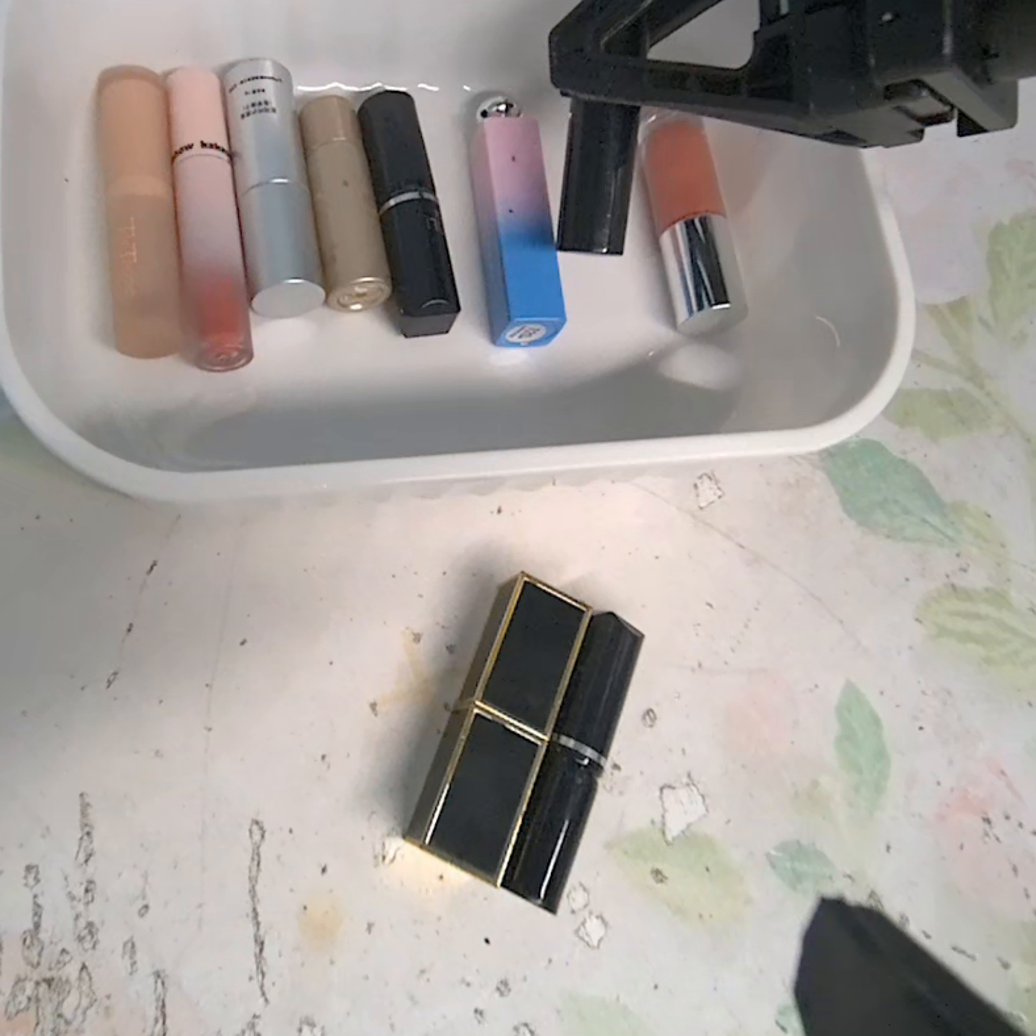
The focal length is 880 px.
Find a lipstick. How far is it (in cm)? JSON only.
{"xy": [393, 136], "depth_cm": 28.6}
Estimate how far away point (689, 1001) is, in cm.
24.6
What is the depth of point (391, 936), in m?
0.238
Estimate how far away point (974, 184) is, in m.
0.347
